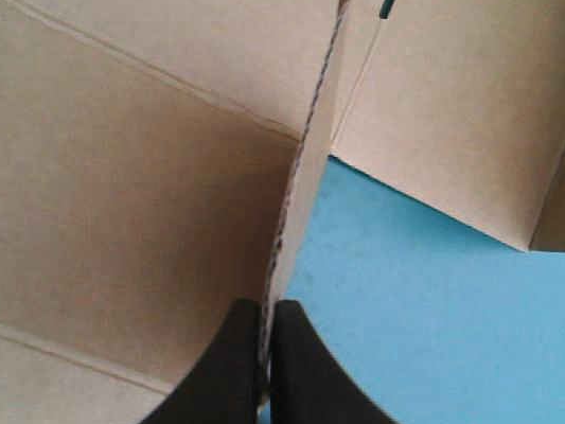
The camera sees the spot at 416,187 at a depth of 8.8 in.
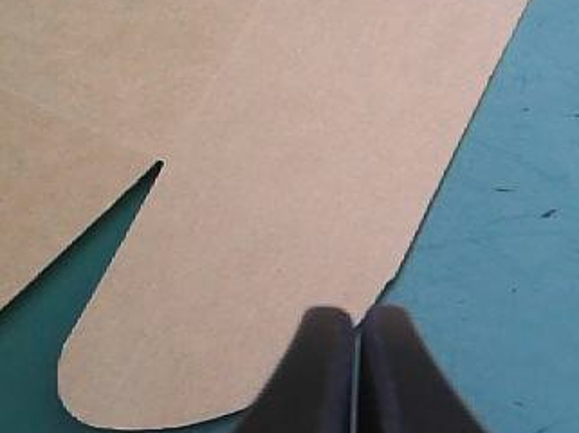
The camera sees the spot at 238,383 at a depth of 12.7 in.
